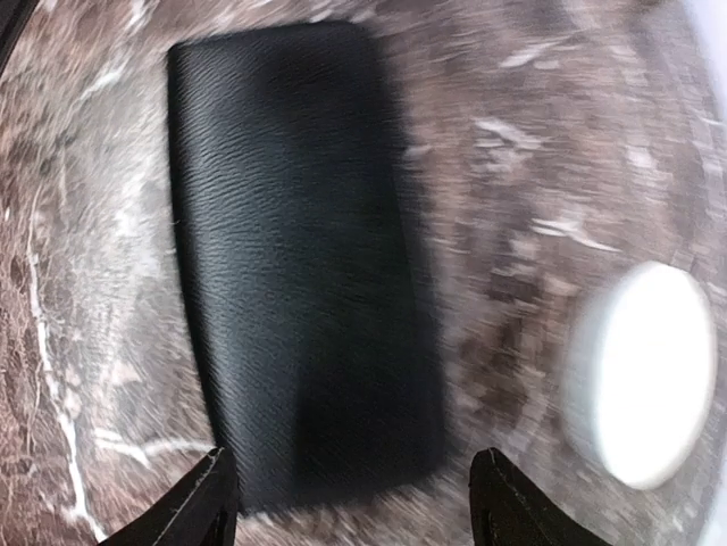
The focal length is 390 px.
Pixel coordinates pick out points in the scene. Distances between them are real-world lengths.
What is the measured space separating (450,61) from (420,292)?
0.482 ft

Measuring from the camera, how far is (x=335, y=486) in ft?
0.524

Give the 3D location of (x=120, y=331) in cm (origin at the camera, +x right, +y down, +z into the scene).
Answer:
(-10.9, 2.7, 15.9)

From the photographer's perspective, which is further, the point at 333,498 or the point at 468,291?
the point at 468,291

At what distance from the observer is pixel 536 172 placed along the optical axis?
0.219 meters

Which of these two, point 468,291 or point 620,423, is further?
point 468,291

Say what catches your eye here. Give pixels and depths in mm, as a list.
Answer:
- black case (301, 249): 159 mm
- blurred bowl (642, 377): 148 mm

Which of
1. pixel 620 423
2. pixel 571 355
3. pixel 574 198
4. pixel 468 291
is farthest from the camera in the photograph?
pixel 574 198

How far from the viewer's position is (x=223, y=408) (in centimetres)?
15.2

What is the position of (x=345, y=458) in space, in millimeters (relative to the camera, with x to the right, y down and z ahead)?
(-3, 82, 161)

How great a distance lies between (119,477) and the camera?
15.1 cm

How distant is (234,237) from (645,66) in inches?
15.97

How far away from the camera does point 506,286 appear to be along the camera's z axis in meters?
0.206

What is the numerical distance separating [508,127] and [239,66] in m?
0.160

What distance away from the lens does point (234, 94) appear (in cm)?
15.5

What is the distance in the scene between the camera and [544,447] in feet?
0.676

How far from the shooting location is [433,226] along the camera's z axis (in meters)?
0.199

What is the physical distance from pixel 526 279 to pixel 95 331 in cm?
23.0
